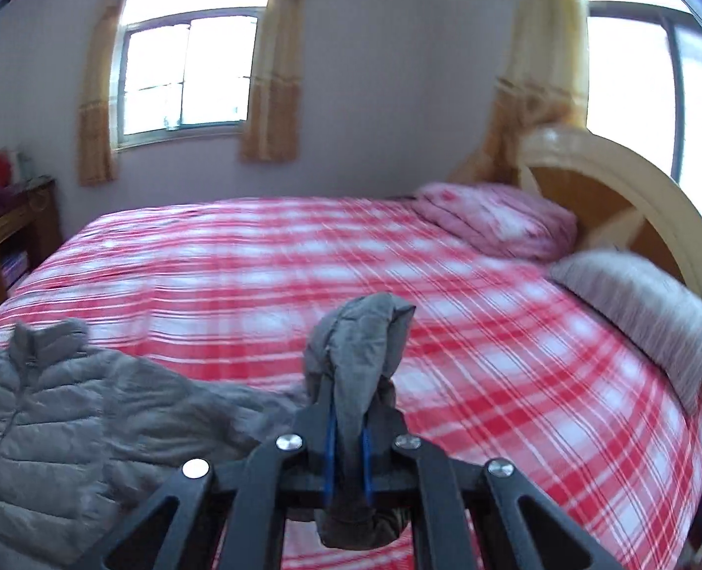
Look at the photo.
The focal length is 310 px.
Find the pink folded blanket and give the pixel. If it isn't there, say "can't see it".

496,216

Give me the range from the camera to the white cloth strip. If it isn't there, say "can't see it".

can't see it

